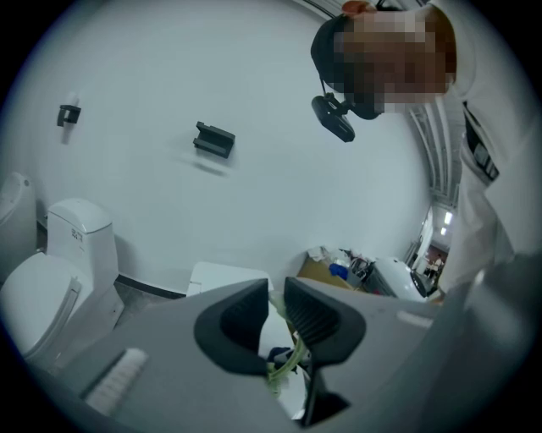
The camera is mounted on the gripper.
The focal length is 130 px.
Q1. I'd like to know how much farther the spot at pixel (375, 200) is than the spot at pixel (334, 188) from where the camera is. Answer in mm. A rough figure will do.
A1. 186

Q2. Please report the distance between the lens and the spot at pixel (187, 181). Answer in mm. A rough figure will do.
A2. 546

Q3. Are the camera and the spot at pixel (364, 267) more than 1000 mm apart? True or false?
A3. False

Q4. Camera-to-spot at pixel (241, 238) range? Answer in mm. A rough figure will do.
A4. 727

Q5. How far away does the spot at pixel (363, 235) sit from the point where this was shot? Answer in mm. A rough figure will do.
A5. 1081

